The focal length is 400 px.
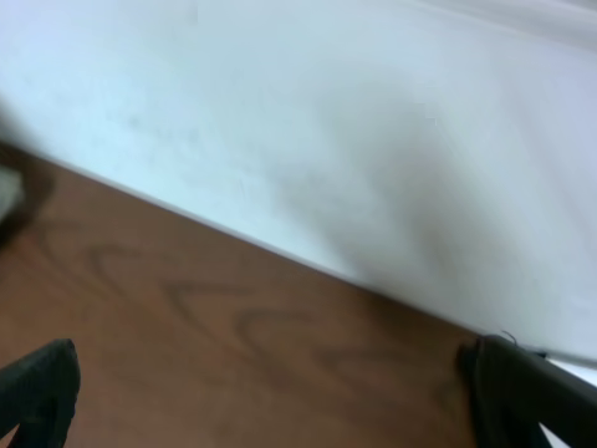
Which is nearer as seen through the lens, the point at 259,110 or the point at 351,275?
the point at 259,110

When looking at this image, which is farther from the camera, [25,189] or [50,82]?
[25,189]

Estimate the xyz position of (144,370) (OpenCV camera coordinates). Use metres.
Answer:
(-0.169, 0.160, 0.432)

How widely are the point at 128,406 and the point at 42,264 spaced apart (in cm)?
20.8

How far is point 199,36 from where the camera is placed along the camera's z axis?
314 millimetres

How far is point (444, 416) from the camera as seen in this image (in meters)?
0.457

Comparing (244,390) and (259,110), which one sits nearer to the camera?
(259,110)

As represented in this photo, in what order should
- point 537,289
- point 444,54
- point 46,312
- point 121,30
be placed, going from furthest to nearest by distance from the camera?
point 46,312 → point 537,289 → point 121,30 → point 444,54

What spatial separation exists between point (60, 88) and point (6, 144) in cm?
22.4

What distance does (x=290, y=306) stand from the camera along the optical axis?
49.9cm

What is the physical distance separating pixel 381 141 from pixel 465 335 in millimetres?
309

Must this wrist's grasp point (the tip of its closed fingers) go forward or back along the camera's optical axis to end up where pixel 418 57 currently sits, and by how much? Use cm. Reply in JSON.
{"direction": "forward", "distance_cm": 17.5}

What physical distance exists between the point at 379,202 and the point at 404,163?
5.6cm

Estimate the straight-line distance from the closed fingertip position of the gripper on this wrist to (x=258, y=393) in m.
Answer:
0.377

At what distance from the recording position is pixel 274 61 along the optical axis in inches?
12.16

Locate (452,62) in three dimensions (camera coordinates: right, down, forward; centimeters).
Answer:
(9.9, -10.4, 26.5)

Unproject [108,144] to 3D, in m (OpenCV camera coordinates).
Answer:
(-0.231, -0.096, 0.477)

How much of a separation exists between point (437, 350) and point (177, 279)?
32.9 cm

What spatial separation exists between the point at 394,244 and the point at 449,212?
0.262 ft

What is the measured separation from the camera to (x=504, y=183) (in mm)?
322

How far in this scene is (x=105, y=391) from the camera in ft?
1.360

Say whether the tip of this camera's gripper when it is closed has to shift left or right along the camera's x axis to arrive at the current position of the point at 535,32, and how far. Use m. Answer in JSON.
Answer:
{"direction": "right", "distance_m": 0.141}

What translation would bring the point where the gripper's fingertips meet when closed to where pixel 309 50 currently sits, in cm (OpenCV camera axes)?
(1.3, -16.0, 19.8)

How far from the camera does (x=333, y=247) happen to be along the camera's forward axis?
475 mm

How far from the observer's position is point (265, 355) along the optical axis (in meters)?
0.462

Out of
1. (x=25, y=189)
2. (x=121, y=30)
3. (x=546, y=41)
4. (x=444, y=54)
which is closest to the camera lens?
(x=546, y=41)

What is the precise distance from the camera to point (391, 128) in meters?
0.320
